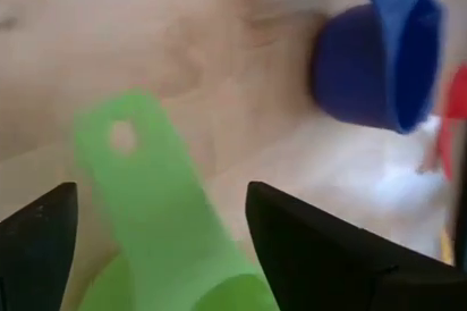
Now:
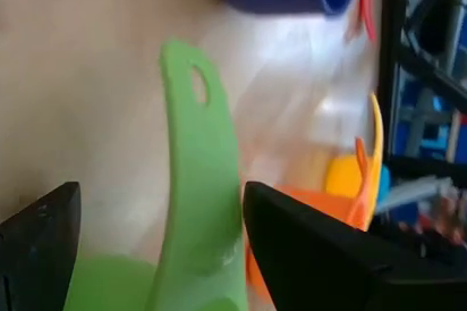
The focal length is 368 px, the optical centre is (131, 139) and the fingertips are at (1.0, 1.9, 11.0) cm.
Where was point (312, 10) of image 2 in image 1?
[386, 127]
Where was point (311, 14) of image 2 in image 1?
[385, 129]
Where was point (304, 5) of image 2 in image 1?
[379, 119]
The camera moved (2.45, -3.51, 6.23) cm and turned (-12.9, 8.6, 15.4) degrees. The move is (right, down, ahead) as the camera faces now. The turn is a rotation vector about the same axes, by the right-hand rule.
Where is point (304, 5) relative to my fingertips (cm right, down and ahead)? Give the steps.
Same point in image 1: (379, 119)
Lens distortion: small
Corrected for the turn = (379, 119) rotated by (12.9, -8.6, -15.4) degrees = (293, -18)
Shift in y = -18 − 5 = -23 px
Pixels from centre = -18 − 139 = -157 px
Depth = (focal length × move down − pixels from centre × move ahead) / shift = (368 × (-3.51) − (-157) × 6.23) / (-23) = (-1291.68 − (-978.11)) / (-23) = -313.57 / (-23) = 13.6 cm
Right of the camera = (x − centre x) × depth / focal length = (304 − 131) × 13.6 / 368 = 6.4 cm
Down from the camera = (y − centre y) × depth / focal length = (5 − 139) × 13.6 / 368 = -5.0 cm
From the fingertips = (right, down, depth) − fingertips = (6.4, -5.0, 13.6) − (1.0, 1.9, 11.0) = (5.4, -6.9, 2.6) cm
Is that point where the fingertips would close? no
